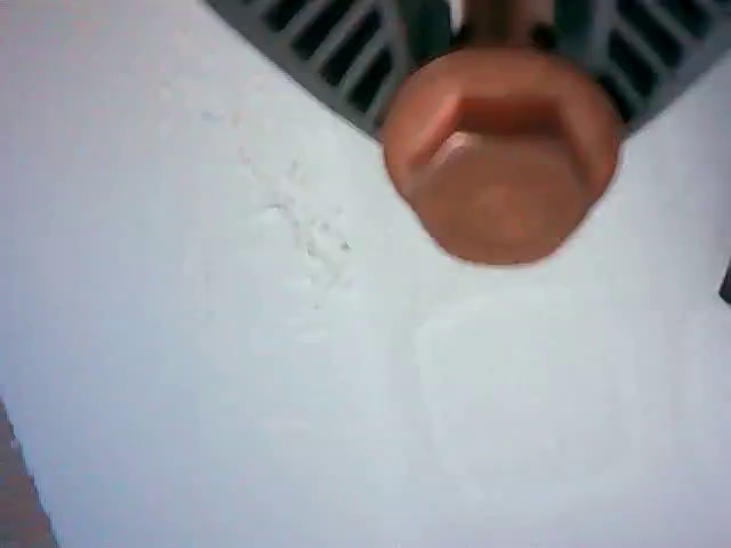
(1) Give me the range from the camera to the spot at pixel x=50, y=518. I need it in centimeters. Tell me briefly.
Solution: That's 19.9 cm.
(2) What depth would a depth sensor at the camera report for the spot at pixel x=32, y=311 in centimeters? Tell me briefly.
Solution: Close to 20.6 cm.
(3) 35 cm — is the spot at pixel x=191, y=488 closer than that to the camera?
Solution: Yes.
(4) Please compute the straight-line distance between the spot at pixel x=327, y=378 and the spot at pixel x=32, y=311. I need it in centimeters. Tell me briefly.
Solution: Around 12.3 cm, point to point.
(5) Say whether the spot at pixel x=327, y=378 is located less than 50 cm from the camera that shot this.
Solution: Yes.
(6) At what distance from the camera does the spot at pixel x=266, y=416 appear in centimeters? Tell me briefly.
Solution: Depth: 22.7 cm.
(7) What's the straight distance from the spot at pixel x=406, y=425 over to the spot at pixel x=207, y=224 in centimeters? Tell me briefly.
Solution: Approximately 13.0 cm.
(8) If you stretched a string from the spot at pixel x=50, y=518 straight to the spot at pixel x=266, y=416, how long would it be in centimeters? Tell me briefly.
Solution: About 8.9 cm.
